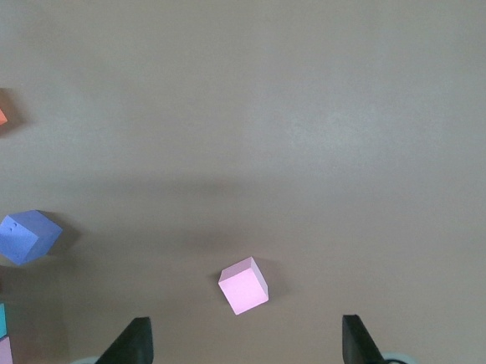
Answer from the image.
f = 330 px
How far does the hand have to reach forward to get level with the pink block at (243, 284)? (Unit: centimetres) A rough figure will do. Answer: roughly 34 cm
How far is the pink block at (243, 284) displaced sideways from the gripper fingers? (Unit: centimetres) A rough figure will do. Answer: left 3 cm
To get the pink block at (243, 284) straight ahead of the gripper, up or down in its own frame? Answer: down
